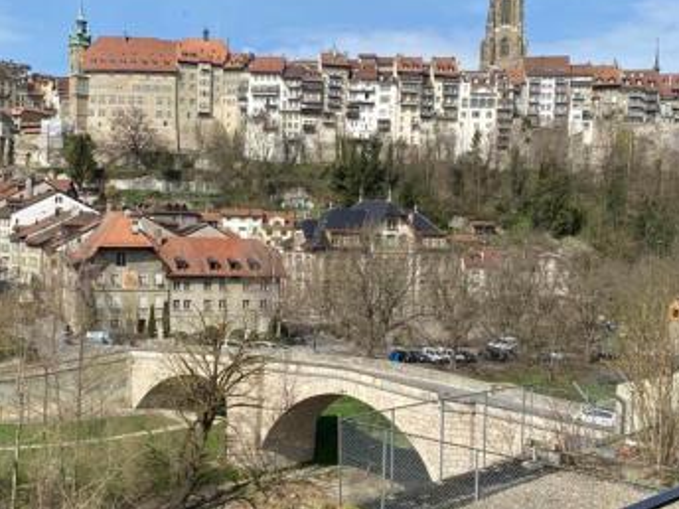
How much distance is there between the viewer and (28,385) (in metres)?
29.6

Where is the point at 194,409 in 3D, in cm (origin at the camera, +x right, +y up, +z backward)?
(-398, -425, -2515)

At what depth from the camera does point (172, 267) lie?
4265cm

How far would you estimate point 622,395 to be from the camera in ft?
60.0

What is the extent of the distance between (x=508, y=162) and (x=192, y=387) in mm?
54618

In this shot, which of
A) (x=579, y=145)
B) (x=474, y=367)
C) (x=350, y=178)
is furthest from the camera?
(x=579, y=145)

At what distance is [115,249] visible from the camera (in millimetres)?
42180

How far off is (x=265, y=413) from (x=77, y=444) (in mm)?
7046

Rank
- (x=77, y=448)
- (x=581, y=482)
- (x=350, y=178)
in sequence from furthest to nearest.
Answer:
(x=350, y=178)
(x=77, y=448)
(x=581, y=482)

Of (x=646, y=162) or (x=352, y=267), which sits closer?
(x=352, y=267)

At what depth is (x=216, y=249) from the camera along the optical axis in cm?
4429

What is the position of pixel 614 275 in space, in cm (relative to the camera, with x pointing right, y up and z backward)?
(1245, -96, -4251)

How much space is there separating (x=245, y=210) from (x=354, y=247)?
59.2 feet

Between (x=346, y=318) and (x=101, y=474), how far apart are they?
19.8 meters

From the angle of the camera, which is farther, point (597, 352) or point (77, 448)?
point (597, 352)

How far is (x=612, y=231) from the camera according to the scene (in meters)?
55.4

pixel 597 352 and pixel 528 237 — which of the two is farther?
pixel 528 237

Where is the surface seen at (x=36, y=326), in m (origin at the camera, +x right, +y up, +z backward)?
(-11.46, -2.72, -34.60)

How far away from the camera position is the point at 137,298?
42.7 m

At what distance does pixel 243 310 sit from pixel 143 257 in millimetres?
5324

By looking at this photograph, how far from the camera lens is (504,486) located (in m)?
14.2

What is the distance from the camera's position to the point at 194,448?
24.2 metres

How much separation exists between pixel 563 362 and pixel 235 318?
15.2 meters
